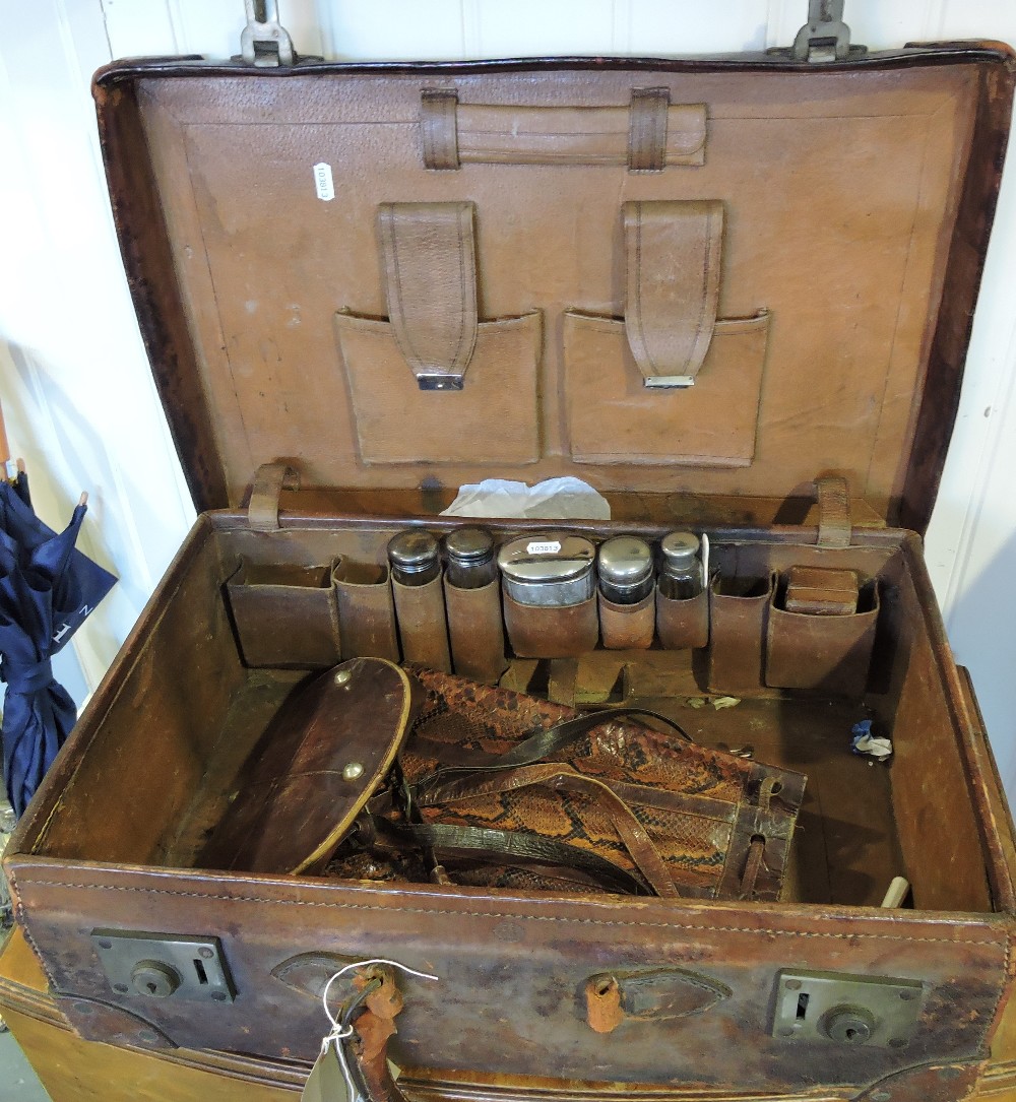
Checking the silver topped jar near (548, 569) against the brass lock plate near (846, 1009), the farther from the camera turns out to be the silver topped jar.
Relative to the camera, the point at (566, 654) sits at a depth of 111.9 cm.
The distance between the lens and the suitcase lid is 104.1 cm.
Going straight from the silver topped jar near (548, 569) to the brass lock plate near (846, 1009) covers 36.0 cm.
